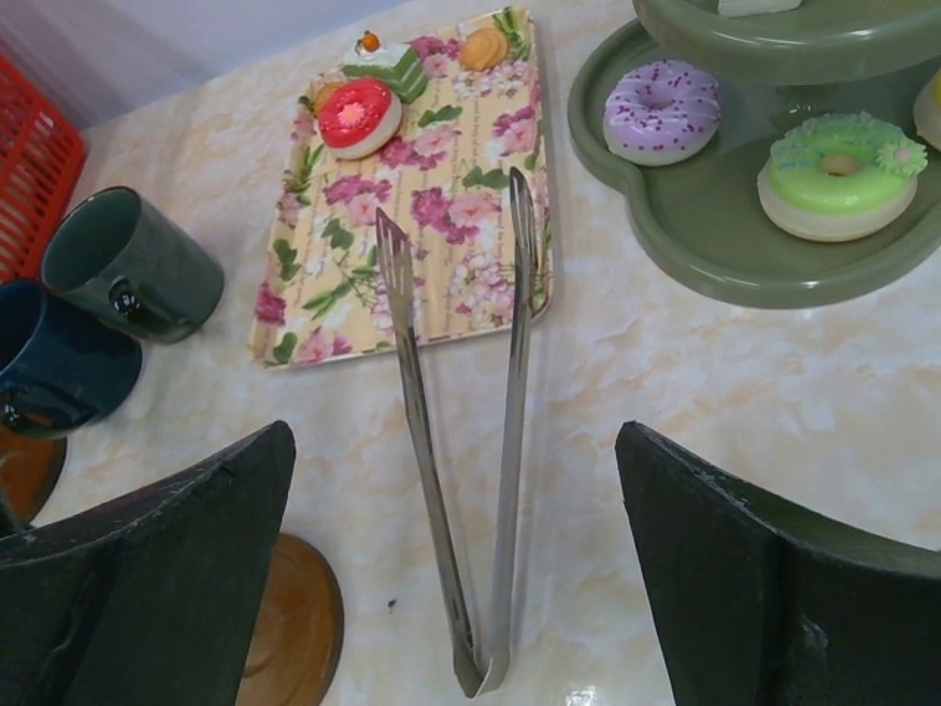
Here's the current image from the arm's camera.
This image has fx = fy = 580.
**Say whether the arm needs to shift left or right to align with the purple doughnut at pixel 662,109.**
Right

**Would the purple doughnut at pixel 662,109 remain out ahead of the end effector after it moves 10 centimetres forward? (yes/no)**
Yes

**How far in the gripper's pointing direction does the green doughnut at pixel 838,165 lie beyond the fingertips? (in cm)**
17.5 centimetres

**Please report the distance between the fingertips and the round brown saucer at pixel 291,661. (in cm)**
21.8 centimetres

